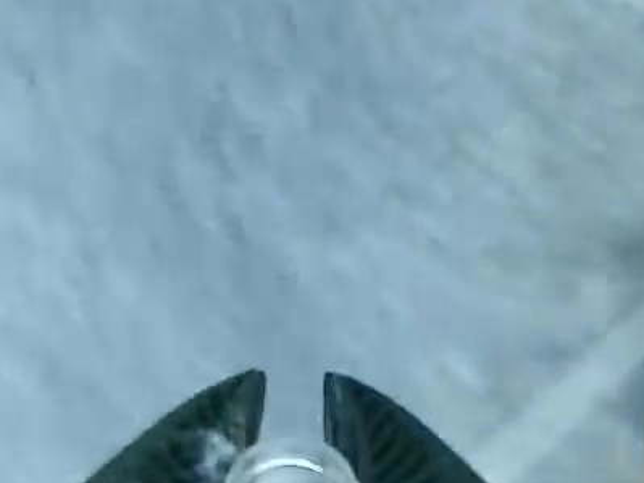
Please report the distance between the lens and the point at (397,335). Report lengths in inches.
~7.3 inches
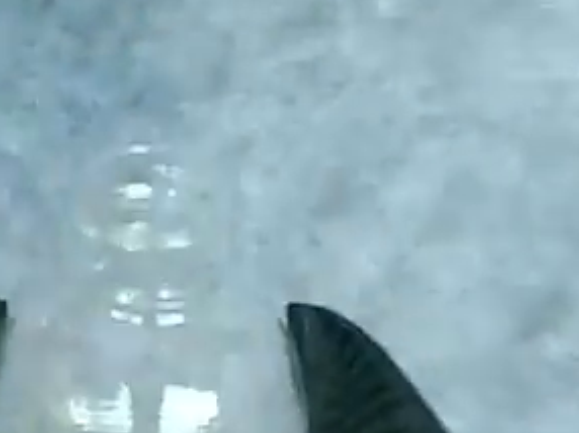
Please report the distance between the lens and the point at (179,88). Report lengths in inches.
~6.2 inches
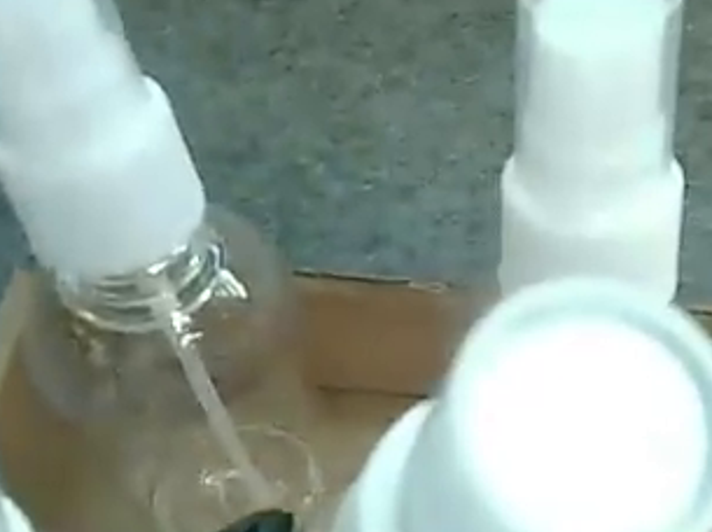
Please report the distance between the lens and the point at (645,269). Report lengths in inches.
~4.8 inches
